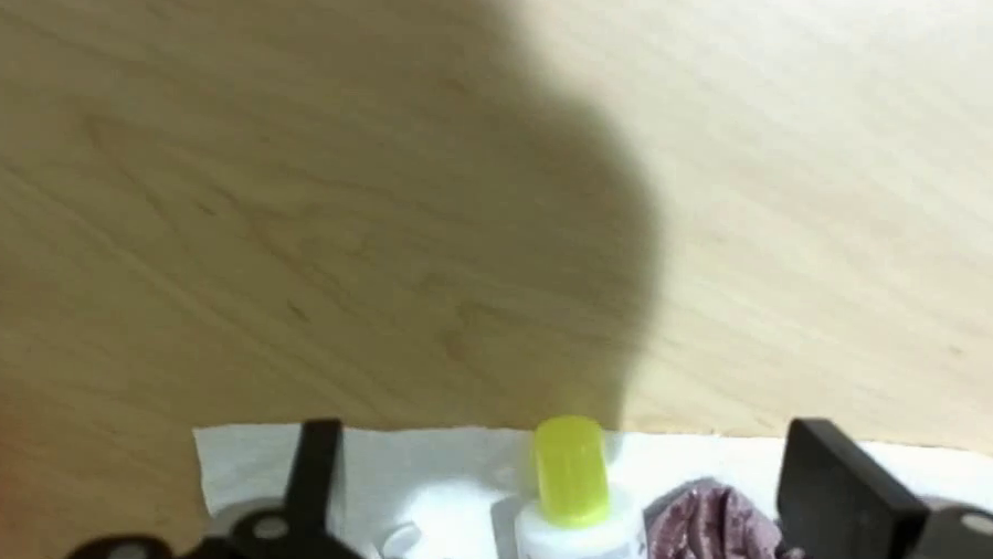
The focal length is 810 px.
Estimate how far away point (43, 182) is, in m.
0.252
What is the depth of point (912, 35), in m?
0.208
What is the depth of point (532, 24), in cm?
21.8
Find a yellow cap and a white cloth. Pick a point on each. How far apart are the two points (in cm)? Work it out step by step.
Yellow cap: pixel (570, 460), depth ≈ 24.7 cm
White cloth: pixel (442, 478), depth ≈ 27.7 cm
Offset across the image ≈ 3.9 cm
Depth offset = 27.7 - 24.7 = 3.0 cm
Total distance = √(offset across the image² + depth offset²) = √(3.9² + 3.0²) = 4.9 cm
